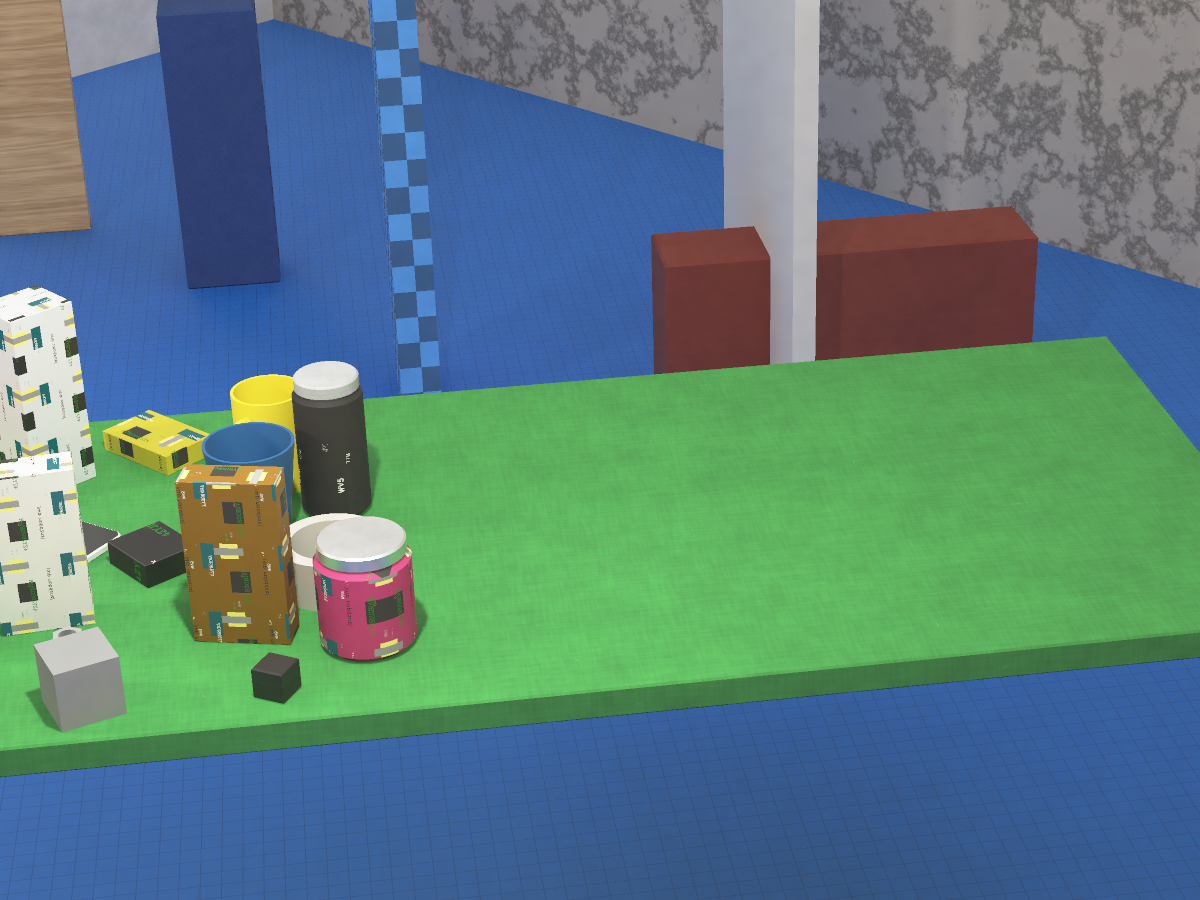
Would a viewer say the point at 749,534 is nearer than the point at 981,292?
Yes

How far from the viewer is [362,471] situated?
2.34 metres

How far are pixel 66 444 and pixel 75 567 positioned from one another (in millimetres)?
287

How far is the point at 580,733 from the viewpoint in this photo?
311.0cm

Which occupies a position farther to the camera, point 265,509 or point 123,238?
point 123,238

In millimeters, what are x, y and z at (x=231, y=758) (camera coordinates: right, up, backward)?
(-481, -403, -3082)

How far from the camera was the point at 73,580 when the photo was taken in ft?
7.08

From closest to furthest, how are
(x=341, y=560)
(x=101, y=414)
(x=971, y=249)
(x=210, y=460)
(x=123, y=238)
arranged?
(x=341, y=560) → (x=210, y=460) → (x=971, y=249) → (x=101, y=414) → (x=123, y=238)

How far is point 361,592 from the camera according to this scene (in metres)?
2.07

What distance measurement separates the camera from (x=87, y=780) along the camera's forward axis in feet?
10.00

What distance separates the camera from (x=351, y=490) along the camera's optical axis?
7.651ft

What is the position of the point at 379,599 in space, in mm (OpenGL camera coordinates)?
(-194, -132, -2078)

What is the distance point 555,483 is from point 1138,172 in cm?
228.8

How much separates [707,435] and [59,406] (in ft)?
2.20

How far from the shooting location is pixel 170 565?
7.372ft

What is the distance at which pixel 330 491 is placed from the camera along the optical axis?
2326mm

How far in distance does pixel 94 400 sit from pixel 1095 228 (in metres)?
1.89

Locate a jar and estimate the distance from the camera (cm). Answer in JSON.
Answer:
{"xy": [331, 439], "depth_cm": 230.0}
